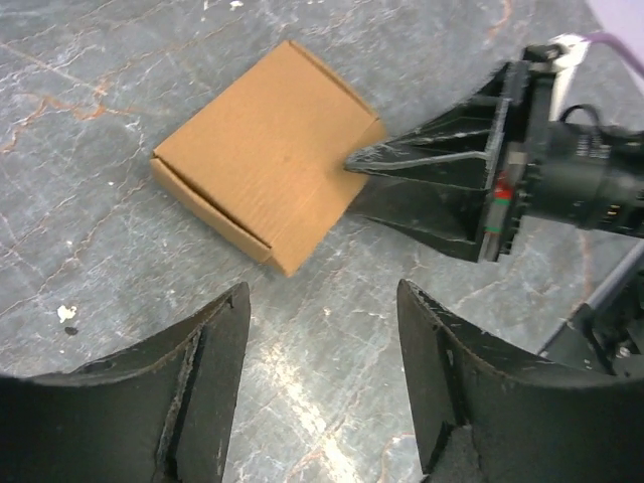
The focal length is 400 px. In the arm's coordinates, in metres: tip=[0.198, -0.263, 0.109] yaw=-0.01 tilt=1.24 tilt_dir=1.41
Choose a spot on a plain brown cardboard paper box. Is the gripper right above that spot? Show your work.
Plain brown cardboard paper box: pixel (254, 165)
Where the gripper would land: (258, 326)
Offset right in the image ≈ -0.016 m
Offset up in the image ≈ 0.086 m
Image right, in the arm's axes = (cos(yaw), sin(yaw)) = (cos(-0.01), sin(-0.01)) = (1.000, -0.010)
Image up, in the arm's axes = (-sin(yaw), cos(yaw)) = (0.010, 1.000)
Move = offset right · image right + offset up · image up = -0.016 · (1.000, -0.010) + 0.086 · (0.010, 1.000) = (-0.015, 0.086) m
Target = tip + move = (0.198, -0.263) + (-0.015, 0.086) = (0.183, -0.177) m
Length of the move = √((-0.015)² + 0.086²) = 0.087 m
Lined up (within 0.02 m)? 0.087 ≥ 0.02, so no
